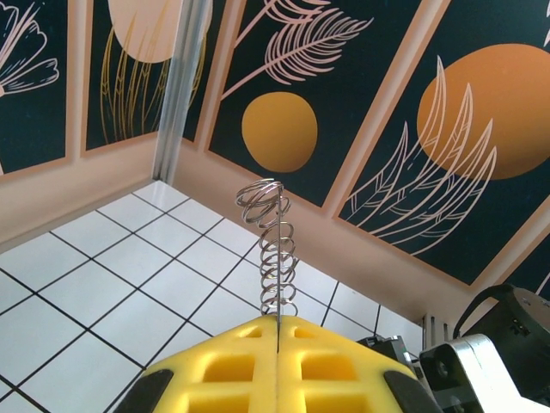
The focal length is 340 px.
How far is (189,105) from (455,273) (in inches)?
27.64

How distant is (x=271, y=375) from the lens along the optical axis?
63mm

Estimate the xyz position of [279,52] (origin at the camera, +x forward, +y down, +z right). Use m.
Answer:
(0.684, -0.315, 0.013)

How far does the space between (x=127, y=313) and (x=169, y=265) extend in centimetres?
12.7

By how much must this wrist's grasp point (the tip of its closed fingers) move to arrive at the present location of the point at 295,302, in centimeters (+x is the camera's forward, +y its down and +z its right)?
(56.6, 14.8, 4.1)

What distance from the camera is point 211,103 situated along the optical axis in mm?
784

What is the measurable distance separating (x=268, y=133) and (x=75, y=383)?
565mm

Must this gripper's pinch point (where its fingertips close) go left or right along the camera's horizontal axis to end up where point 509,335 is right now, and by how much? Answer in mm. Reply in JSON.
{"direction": "right", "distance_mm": 163}

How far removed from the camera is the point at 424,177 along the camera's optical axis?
668mm

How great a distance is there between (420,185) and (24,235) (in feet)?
2.39

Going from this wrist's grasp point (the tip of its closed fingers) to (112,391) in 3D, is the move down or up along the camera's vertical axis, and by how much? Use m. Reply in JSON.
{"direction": "down", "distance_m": 0.196}

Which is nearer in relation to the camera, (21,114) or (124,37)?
(21,114)

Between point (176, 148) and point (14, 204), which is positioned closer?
point (14, 204)

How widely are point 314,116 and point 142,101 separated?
36.6 cm

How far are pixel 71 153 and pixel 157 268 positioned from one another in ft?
0.86

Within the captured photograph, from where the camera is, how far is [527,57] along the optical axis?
1.773 ft

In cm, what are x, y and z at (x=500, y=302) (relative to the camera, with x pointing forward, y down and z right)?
(25.1, 7.0, 16.9)

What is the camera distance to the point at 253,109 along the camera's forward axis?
0.75 meters

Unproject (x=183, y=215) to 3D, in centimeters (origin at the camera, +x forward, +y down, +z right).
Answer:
(76.4, 1.6, -20.2)

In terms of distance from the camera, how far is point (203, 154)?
2.769 feet

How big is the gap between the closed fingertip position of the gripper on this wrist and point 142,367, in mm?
446

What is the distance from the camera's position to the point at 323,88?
0.68 m

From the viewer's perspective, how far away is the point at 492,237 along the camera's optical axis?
25.92 inches

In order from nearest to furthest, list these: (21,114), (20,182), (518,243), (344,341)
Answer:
(344,341), (21,114), (20,182), (518,243)

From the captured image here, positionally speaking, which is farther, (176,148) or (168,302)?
(176,148)

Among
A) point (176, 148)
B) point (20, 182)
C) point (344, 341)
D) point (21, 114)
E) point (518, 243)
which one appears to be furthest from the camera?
point (176, 148)

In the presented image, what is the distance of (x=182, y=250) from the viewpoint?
67.2 cm
